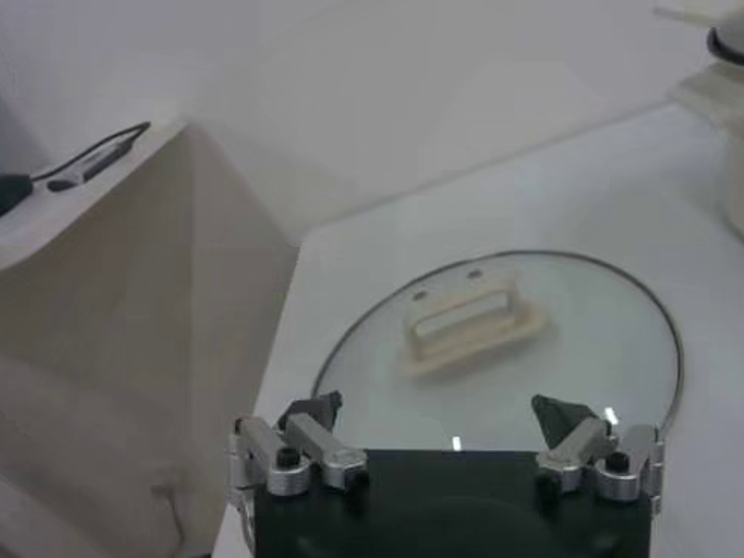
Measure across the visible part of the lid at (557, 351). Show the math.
True size ≈ 28.0 cm
Edges: (334, 351), (680, 351)
Size in pixels = 680 − 334 = 346 px
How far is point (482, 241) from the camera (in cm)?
52.9
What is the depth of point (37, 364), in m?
0.813
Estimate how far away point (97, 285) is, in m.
0.744
